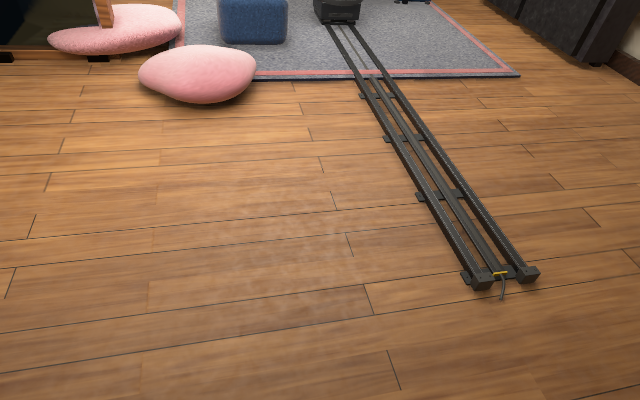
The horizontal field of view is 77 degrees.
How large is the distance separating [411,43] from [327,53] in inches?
29.46

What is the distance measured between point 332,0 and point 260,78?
1074mm

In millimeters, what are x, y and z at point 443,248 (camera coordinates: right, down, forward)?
(511, 201, 1679)

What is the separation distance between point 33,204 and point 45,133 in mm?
511

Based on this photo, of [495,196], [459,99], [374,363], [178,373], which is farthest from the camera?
[459,99]

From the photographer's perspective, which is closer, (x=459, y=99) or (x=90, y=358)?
(x=90, y=358)

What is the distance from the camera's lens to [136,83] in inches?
94.20

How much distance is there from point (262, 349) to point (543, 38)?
12.326 ft

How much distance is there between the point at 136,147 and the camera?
1.961 metres

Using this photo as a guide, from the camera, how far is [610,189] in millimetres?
2092

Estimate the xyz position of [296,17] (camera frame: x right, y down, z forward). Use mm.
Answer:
(-194, -1507, 3350)

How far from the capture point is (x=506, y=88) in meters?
2.833

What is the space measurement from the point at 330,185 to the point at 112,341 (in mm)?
1070

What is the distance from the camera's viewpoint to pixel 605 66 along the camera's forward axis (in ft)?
10.861

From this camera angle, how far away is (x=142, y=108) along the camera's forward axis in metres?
2.209

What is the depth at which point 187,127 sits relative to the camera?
83.53 inches

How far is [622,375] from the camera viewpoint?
134.5cm

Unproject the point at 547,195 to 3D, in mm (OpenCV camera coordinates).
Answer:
(1124, -22, 2004)

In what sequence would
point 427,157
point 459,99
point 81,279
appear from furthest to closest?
point 459,99 > point 427,157 > point 81,279

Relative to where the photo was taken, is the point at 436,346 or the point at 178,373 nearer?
the point at 178,373

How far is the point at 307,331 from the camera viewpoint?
134.9 centimetres

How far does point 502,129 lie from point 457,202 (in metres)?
0.847

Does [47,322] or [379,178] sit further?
[379,178]
